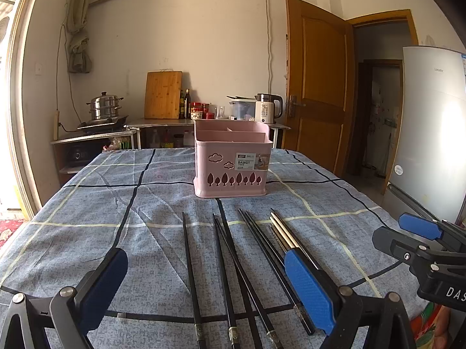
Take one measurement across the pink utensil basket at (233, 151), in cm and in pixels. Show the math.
True size ≈ 14.3 cm
Opposite edges: (195, 158), (269, 159)
Apparent size = √((269 − 195)² + (159 − 158)²) = 74 px
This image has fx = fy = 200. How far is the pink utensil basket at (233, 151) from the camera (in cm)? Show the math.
Distance = focal length × true size ÷ apparent size = 200 × 14.3 ÷ 74 = 38.6 cm
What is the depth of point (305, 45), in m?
1.143
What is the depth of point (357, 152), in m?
2.515
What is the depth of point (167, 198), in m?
0.372
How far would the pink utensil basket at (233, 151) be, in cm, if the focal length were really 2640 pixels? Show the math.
Distance = focal length × true size ÷ apparent size = 2640 × 14.3 ÷ 74 = 510.2 cm
